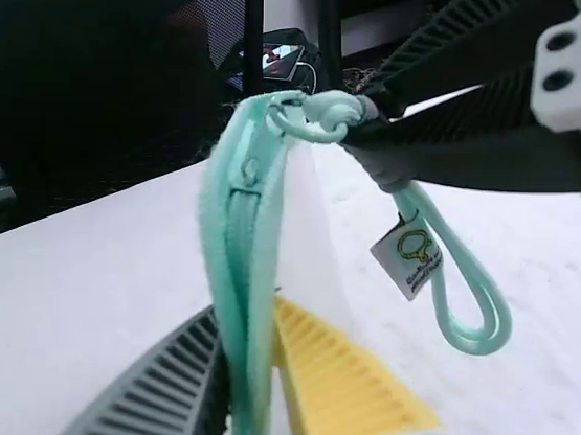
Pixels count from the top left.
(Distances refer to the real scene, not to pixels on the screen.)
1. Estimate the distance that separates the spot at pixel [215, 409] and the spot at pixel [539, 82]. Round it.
approximately 4 inches
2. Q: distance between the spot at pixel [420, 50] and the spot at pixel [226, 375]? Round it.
approximately 5 inches
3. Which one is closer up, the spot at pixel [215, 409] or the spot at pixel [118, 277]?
the spot at pixel [215, 409]
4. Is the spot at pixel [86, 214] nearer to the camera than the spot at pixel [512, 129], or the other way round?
the spot at pixel [512, 129]
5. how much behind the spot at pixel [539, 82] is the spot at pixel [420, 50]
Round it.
approximately 2 inches
